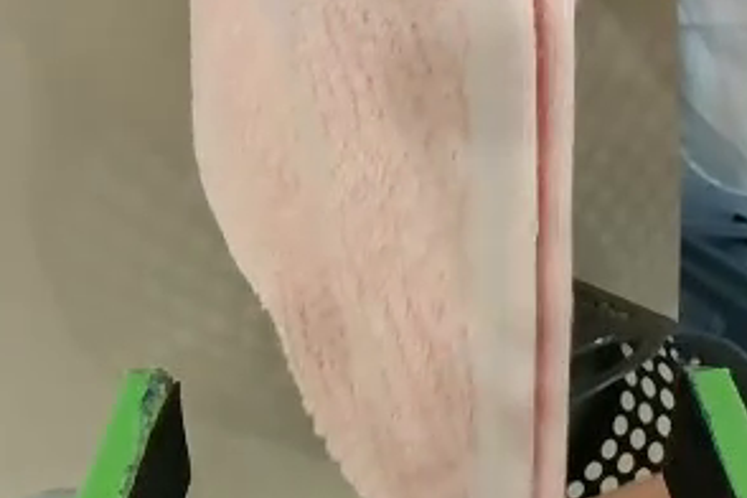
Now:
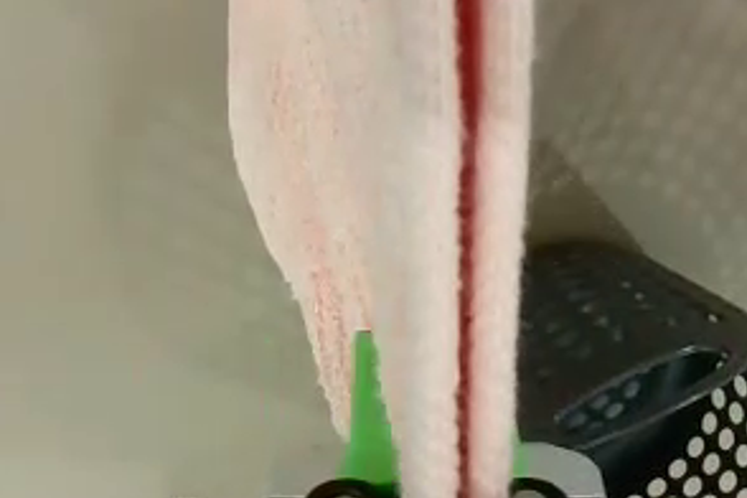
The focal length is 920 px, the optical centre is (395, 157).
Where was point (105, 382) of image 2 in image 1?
[40, 414]
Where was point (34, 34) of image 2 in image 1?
out of view
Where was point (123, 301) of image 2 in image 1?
[56, 333]
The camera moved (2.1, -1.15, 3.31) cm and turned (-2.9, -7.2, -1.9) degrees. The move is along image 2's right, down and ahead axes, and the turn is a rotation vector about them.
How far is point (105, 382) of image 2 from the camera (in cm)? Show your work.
Match in image 1: (40, 414)
Lens distortion: too large to triangulate
Depth by eye: about 56.3 cm
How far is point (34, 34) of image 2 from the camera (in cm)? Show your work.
Match in image 1: out of view, so can't triangulate
Depth by eye: about 50.0 cm
